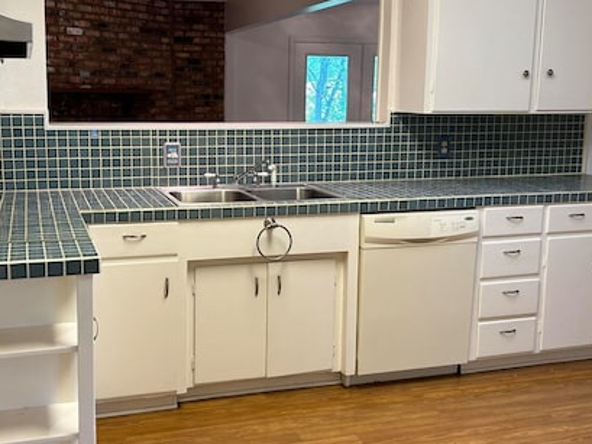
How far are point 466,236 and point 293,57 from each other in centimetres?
437

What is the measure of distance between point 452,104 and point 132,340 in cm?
194

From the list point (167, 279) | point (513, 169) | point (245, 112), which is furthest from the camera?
point (245, 112)

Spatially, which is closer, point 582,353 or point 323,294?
point 323,294

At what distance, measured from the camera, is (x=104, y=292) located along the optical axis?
2.78m

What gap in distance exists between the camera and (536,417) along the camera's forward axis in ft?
10.4

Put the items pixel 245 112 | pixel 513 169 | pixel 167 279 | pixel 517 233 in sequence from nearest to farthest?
pixel 167 279 → pixel 517 233 → pixel 513 169 → pixel 245 112

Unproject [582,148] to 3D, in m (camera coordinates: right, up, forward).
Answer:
(1.70, 0.44, 4.32)

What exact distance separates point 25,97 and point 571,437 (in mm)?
2762

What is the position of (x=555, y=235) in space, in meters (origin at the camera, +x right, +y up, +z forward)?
(1.28, -0.06, 3.60)

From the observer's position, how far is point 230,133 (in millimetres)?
3527

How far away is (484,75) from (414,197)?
802 mm

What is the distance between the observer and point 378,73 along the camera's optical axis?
3.89 metres

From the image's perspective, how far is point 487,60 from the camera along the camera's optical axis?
359 centimetres

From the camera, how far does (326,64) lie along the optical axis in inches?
294

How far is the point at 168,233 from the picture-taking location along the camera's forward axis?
2.83 metres

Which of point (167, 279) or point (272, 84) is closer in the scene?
point (167, 279)

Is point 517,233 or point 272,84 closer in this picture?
point 517,233

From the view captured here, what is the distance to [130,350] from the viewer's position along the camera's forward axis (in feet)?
9.44

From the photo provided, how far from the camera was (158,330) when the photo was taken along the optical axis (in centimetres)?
290

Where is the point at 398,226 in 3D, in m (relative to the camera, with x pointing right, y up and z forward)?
(0.46, -0.02, 3.23)

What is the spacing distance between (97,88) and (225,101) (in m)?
1.42

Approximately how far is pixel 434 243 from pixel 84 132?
5.65 ft
